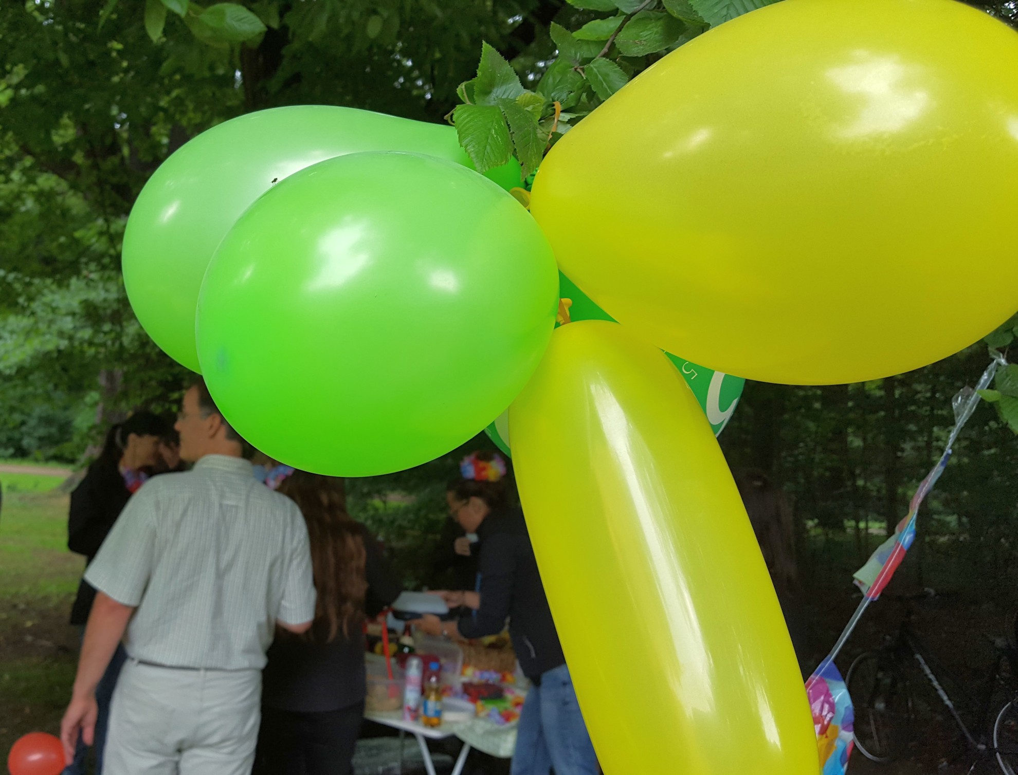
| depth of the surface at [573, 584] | 1.59m. |
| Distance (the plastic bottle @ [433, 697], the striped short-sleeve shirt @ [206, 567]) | 0.89m. |
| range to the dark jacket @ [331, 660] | 2.98m. |
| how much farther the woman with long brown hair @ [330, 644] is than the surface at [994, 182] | 1.54m. |
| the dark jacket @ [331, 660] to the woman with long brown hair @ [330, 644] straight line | 0.04m. |
